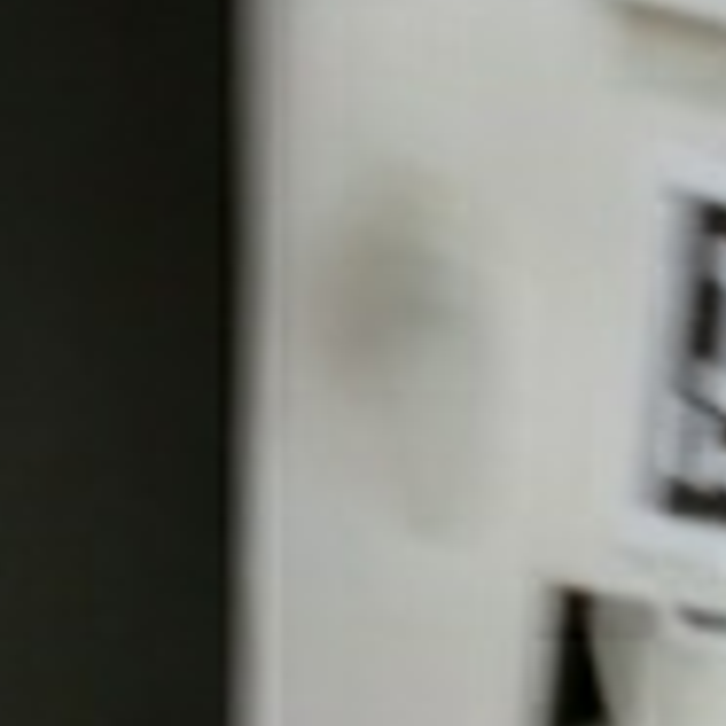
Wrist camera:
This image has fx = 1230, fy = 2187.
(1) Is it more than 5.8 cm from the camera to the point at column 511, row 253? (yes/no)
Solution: Yes.
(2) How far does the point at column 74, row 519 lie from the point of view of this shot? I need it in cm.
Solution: 23.6 cm.
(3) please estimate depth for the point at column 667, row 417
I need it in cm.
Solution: 12.3 cm.
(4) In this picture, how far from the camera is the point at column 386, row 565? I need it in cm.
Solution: 12.4 cm.
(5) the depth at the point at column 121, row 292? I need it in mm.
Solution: 226 mm.
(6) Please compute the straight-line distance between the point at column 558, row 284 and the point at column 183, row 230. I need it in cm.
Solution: 11.7 cm.
